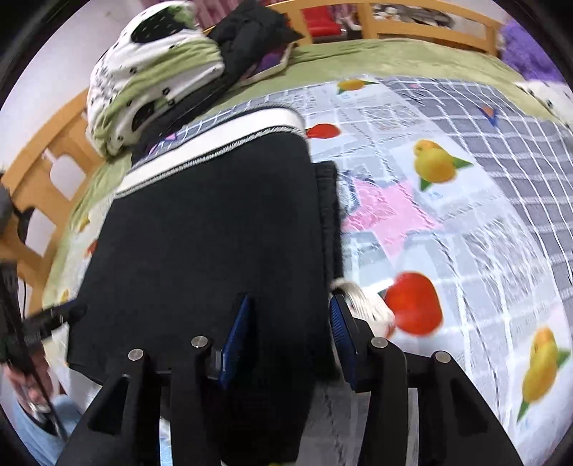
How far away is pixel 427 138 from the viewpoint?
0.700 ft

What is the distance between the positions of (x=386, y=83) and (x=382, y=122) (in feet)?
0.50

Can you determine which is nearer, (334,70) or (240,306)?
(240,306)

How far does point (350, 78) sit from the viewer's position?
1.107ft

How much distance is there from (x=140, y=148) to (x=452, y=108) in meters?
0.73

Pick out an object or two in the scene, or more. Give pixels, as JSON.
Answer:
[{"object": "white drawstring", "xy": [362, 305]}, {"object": "white waistband", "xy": [215, 143]}, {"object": "pants", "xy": [215, 233]}]

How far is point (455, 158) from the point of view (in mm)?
187

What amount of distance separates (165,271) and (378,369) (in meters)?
0.16

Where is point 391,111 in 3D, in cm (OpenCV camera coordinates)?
(14.6, -19.4, 25.6)

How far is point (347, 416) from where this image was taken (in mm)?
110

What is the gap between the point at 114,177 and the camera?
0.51 meters

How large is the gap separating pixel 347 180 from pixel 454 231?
118 millimetres

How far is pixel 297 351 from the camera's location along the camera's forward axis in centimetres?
10.8

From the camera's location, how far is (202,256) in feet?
0.50

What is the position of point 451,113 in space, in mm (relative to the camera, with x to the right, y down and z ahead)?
(248, -203, 228)

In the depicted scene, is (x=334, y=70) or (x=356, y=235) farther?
(x=334, y=70)

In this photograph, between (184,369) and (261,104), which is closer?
(184,369)

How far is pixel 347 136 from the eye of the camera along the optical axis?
0.25 m
